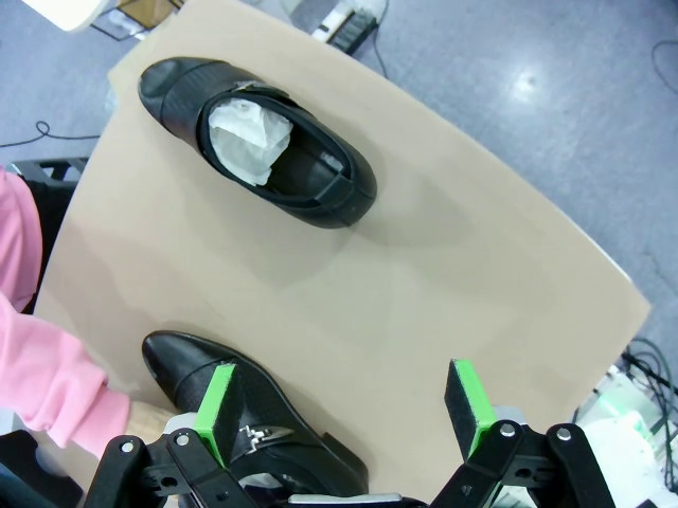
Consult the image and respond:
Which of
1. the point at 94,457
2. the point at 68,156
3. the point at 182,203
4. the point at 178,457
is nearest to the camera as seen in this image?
the point at 178,457

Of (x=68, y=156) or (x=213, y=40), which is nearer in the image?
(x=213, y=40)

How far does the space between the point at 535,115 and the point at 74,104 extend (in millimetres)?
1914

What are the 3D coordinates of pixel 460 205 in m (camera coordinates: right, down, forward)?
(0.105, -0.049, 0.320)

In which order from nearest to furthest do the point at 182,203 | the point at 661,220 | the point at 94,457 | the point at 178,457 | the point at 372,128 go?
the point at 178,457 → the point at 372,128 → the point at 182,203 → the point at 94,457 → the point at 661,220

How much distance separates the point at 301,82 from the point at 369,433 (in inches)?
13.62

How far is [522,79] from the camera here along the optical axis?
106.4 centimetres

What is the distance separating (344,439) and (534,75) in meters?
1.23

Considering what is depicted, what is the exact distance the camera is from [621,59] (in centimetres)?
96.9

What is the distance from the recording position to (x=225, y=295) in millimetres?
367

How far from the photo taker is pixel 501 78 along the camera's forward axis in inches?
42.50

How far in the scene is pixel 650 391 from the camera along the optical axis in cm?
42.1

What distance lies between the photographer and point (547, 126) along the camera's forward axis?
1069 millimetres

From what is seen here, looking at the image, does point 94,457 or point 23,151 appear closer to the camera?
point 94,457

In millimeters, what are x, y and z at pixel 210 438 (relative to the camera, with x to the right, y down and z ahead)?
(-36, 49, 96)

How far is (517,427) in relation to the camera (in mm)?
91

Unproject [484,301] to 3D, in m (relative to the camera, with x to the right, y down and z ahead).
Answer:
(0.129, 0.035, 0.325)

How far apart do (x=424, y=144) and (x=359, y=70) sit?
0.09 m

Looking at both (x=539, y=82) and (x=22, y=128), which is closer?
(x=539, y=82)

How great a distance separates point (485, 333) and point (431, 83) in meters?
1.05

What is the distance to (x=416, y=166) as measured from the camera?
32.3 centimetres

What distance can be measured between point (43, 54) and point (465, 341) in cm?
234.7

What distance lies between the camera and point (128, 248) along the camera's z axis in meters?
0.38
